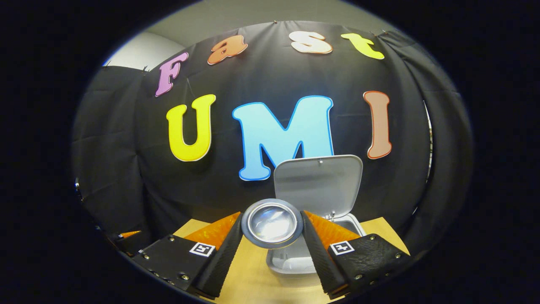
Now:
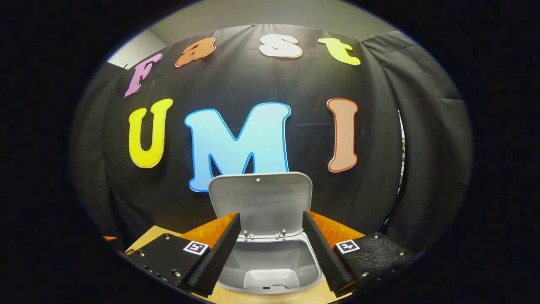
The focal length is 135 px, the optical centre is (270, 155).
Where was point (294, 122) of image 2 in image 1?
[336, 113]
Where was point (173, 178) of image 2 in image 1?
[220, 169]
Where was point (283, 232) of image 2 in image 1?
[333, 213]
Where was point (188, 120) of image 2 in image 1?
[236, 113]
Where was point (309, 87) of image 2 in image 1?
[345, 80]
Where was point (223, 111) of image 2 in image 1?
[270, 104]
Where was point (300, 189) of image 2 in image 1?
[352, 171]
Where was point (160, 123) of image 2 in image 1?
[205, 118]
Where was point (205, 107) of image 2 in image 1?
[252, 100]
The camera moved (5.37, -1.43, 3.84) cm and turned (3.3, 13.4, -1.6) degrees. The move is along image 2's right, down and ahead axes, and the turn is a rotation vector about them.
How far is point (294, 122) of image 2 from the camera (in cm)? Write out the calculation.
Match in image 1: (336, 113)
Lens distortion: too large to triangulate
Depth by eye ≈ 40.7 cm
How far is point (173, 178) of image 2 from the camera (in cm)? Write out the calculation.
Match in image 1: (220, 169)
Lens distortion: too large to triangulate
Depth by eye ≈ 39.4 cm
